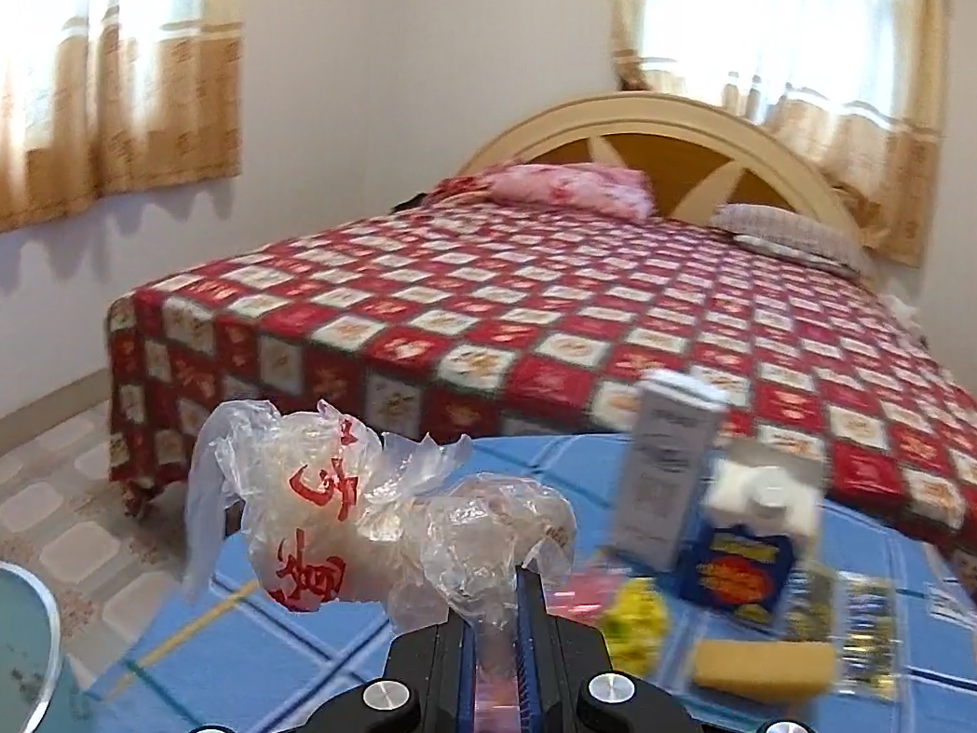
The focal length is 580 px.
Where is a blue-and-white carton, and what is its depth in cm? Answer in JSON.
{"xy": [751, 546], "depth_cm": 33.0}
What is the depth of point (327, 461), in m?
0.136
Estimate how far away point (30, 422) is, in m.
1.461
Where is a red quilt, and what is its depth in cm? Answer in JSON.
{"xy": [588, 332], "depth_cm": 79.9}
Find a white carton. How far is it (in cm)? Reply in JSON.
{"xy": [667, 471], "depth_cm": 35.6}
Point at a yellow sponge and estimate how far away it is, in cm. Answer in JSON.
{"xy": [760, 667], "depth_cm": 27.7}
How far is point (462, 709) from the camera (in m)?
0.077
